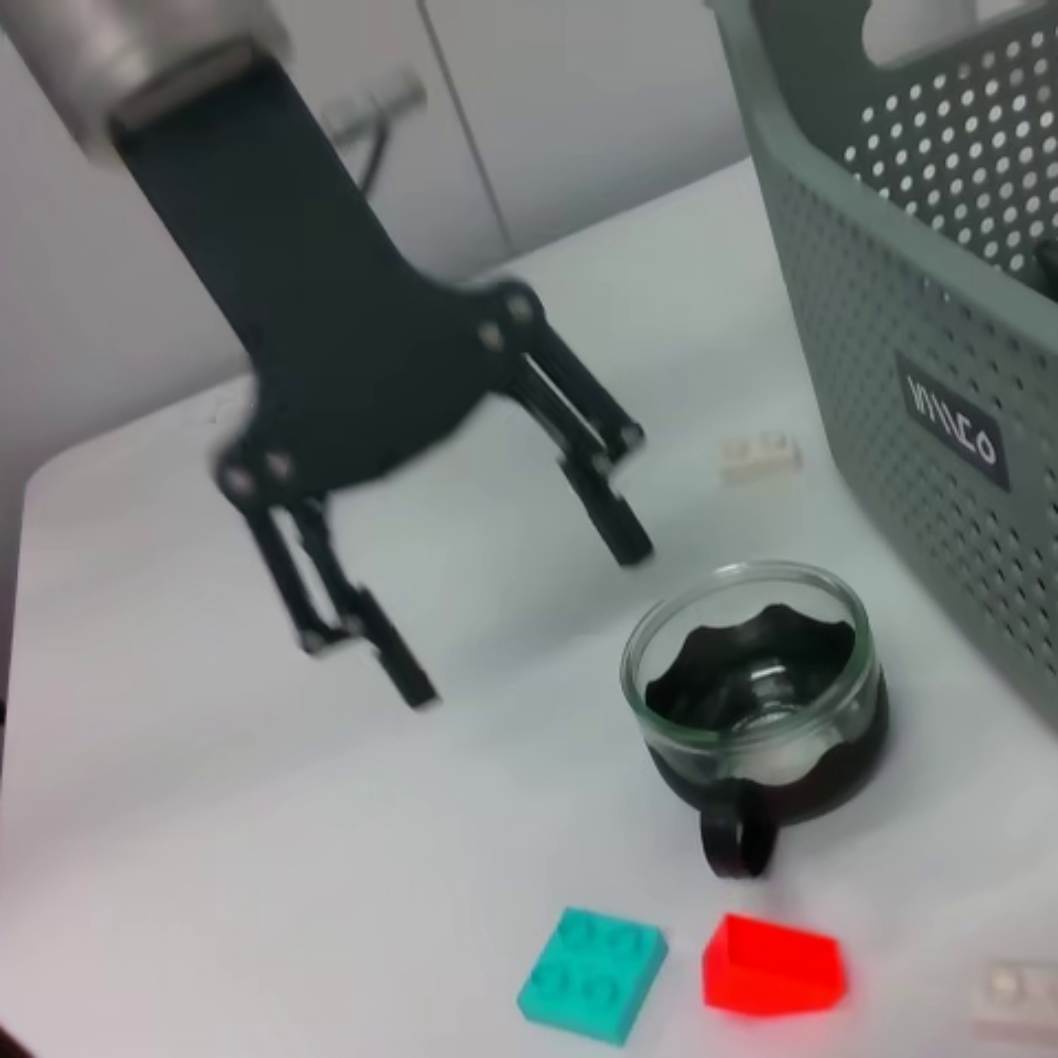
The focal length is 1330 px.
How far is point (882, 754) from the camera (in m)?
0.41
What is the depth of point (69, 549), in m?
0.66
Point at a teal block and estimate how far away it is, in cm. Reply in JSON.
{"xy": [598, 968], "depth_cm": 36.9}
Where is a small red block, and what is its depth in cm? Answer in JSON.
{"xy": [763, 968], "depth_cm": 34.5}
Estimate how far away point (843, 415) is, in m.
0.47
